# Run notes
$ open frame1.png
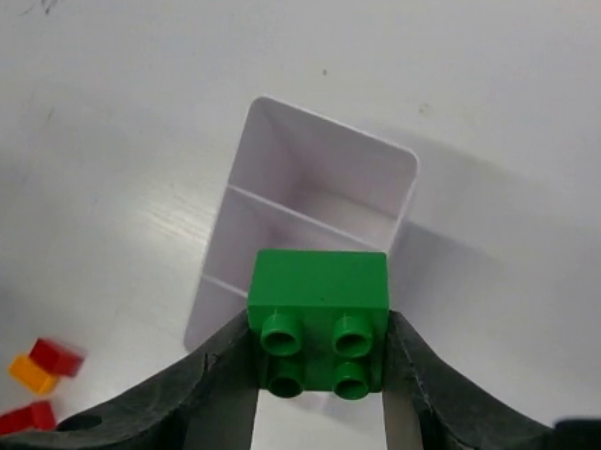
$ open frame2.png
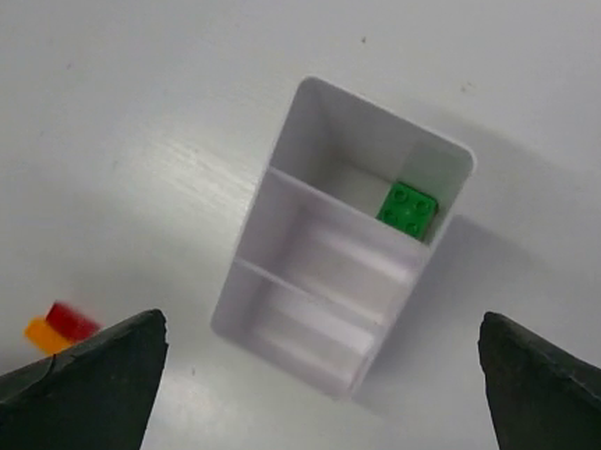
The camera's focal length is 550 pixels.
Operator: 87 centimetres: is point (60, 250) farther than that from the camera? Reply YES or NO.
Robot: NO.
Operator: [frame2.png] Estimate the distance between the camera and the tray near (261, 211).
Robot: Estimated at 30.5 centimetres.
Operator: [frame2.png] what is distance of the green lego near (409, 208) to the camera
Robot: I'd say 36.0 centimetres.
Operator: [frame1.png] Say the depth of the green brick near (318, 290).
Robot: The depth is 13.2 centimetres.
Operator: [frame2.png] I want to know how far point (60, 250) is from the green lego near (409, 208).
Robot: Close to 25.7 centimetres.
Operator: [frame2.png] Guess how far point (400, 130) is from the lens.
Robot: Depth: 27.2 centimetres.
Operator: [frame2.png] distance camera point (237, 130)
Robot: 41.0 centimetres, roughly.
